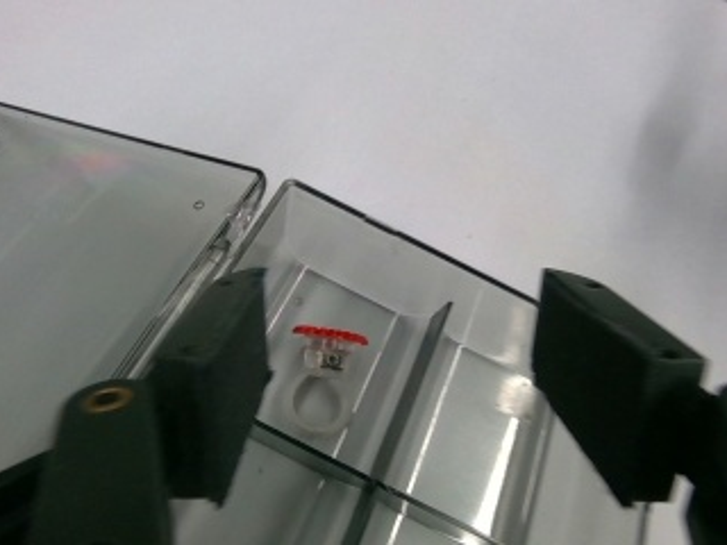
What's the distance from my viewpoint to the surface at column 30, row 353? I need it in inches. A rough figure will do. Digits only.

6

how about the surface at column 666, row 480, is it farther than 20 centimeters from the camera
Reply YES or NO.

NO.

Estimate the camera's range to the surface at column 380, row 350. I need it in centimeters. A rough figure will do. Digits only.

17

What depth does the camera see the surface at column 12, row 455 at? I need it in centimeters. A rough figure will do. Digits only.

14

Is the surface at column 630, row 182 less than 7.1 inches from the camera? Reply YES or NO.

NO.

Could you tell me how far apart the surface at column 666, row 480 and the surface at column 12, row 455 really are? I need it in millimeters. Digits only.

162

